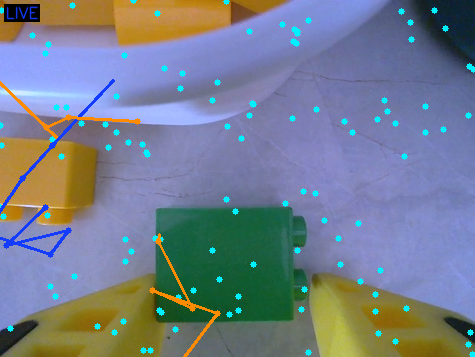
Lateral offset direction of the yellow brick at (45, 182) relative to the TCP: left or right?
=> left
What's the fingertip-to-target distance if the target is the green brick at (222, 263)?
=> 19 mm
